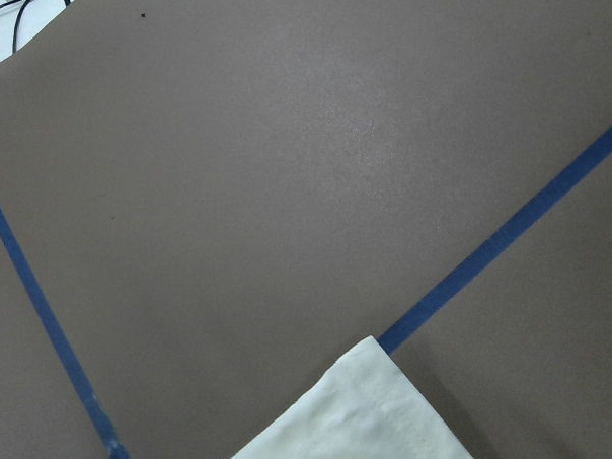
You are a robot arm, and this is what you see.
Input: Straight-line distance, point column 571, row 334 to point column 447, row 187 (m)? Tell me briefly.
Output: About 0.097 metres.
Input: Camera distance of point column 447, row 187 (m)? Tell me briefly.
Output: Approximately 0.264 metres.
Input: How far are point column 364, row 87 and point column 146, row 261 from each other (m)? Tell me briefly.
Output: ~0.182 metres
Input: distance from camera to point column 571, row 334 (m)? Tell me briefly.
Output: The depth is 0.222 metres.
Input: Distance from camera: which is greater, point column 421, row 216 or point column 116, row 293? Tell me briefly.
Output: Point column 116, row 293 is the farther one.
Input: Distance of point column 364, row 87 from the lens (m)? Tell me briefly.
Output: Estimated at 0.301 metres.
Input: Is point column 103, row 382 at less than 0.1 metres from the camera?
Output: Nope.
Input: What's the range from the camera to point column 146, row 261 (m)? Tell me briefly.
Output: Roughly 0.309 metres.
